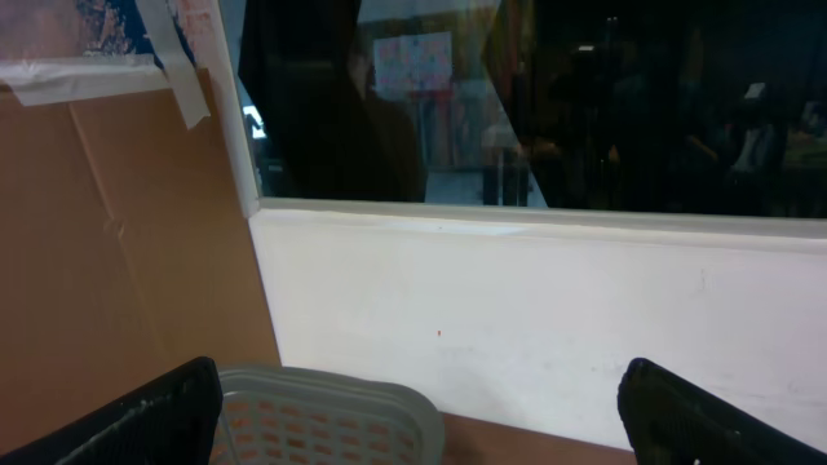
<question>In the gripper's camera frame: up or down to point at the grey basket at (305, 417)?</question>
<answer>Down.</answer>
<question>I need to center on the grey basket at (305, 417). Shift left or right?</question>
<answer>Left.</answer>
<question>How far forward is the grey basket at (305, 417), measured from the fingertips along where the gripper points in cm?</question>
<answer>25.0 cm.</answer>
